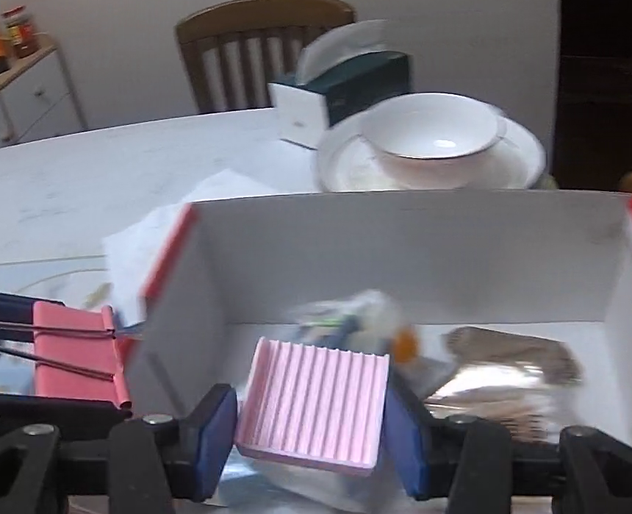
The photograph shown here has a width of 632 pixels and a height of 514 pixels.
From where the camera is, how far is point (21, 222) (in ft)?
1.914

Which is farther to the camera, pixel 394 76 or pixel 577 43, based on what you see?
pixel 577 43

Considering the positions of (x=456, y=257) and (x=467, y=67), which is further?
(x=467, y=67)

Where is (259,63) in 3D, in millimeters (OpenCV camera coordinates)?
(-139, -482, 1306)

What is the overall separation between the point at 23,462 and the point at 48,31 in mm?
1521

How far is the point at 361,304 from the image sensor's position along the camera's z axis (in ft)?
0.902

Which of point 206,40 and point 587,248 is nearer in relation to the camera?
point 587,248

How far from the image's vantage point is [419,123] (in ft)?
1.512

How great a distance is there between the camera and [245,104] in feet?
4.494

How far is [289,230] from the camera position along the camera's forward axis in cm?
34.3

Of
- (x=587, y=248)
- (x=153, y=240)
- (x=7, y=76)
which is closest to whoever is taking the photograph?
(x=587, y=248)

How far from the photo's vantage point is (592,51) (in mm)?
2600

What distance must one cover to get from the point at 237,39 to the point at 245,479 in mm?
1204

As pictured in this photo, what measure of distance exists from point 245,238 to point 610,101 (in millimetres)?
2478

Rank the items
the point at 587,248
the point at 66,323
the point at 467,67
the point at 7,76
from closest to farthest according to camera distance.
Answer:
1. the point at 66,323
2. the point at 587,248
3. the point at 7,76
4. the point at 467,67

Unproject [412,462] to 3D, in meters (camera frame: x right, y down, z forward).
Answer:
(0.019, 0.040, 0.102)

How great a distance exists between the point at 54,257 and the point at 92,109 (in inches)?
41.83

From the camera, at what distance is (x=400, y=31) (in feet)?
4.075

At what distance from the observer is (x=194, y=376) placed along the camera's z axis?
0.334 metres

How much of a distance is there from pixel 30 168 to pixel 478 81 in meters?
1.065

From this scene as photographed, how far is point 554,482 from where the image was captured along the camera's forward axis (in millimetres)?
84

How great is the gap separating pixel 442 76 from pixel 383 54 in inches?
30.34

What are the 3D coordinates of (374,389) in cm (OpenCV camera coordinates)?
(1.6, 3.7, 14.9)
